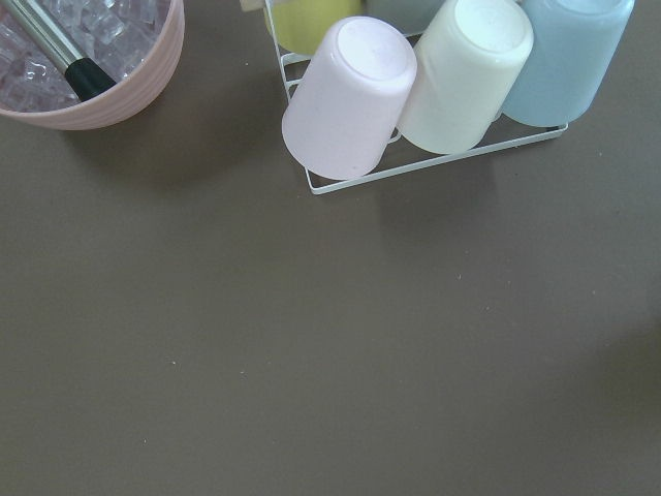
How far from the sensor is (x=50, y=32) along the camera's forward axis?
36.7cm

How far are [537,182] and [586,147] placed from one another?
0.055m

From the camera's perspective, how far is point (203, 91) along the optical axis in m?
0.444

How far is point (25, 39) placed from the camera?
1.357 ft

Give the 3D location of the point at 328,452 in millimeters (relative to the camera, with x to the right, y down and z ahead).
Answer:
(-2, 160, 383)

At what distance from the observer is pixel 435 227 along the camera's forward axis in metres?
0.412

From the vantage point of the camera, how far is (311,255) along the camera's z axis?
1.352 ft

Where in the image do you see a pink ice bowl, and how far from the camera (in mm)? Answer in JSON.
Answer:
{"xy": [148, 85], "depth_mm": 381}

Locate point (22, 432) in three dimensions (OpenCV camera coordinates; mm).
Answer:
(-256, 151, 396)

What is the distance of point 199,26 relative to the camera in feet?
1.498

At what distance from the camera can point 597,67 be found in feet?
0.963

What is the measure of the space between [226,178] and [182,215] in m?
0.051

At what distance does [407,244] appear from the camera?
0.411 m

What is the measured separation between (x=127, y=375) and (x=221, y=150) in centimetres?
21.0

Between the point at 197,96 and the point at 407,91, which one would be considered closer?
the point at 407,91

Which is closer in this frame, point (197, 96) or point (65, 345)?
point (65, 345)

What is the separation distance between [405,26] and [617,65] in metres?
0.215

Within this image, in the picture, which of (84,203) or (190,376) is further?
(84,203)
